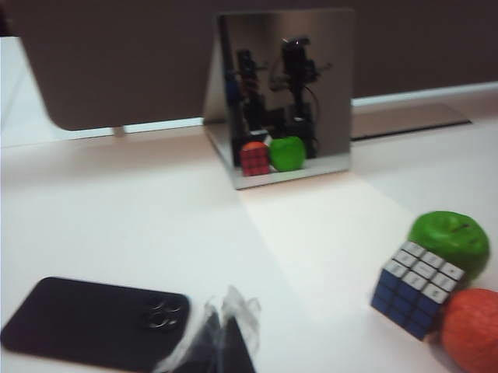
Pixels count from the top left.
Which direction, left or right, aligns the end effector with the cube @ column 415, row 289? Right.
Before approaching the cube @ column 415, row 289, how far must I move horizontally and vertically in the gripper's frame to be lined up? 15.2 cm to the right / 15.7 cm down.
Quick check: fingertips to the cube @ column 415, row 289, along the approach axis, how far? 17.2 cm.
